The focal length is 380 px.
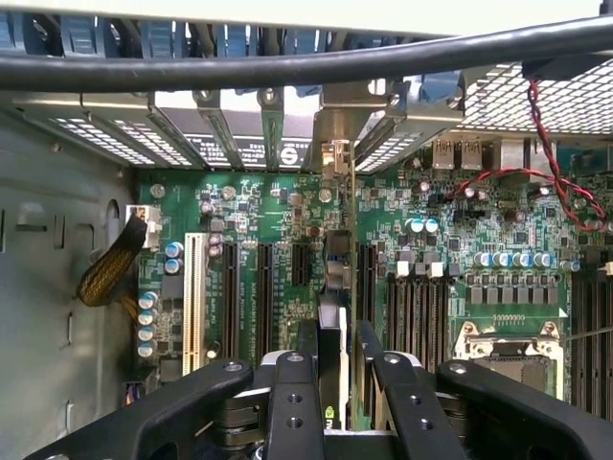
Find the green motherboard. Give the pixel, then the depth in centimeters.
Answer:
(288,220), 23.1 centimeters

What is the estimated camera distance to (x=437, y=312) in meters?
0.234

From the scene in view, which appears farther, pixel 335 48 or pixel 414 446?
pixel 335 48

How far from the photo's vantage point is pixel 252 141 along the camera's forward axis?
6.51 inches

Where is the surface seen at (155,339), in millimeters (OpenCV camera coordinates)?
(-88, 62, 221)

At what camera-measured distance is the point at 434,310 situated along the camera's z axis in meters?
0.234

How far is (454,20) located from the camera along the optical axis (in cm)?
8.2

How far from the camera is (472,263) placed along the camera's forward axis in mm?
239

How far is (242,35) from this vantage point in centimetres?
10.2

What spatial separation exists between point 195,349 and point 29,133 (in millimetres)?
134

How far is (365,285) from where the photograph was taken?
0.741 feet

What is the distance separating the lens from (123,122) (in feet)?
0.436

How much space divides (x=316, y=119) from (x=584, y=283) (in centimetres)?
22.0

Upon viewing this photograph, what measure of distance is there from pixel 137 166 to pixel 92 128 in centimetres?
7.9

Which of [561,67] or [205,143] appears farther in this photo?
[205,143]

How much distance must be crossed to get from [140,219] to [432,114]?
139mm

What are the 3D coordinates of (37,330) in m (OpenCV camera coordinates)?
(-0.102, 0.037, 0.142)

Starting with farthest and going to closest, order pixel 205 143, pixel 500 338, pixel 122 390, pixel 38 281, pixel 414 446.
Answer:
pixel 500 338 → pixel 122 390 → pixel 205 143 → pixel 38 281 → pixel 414 446

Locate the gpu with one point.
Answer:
(332, 278)
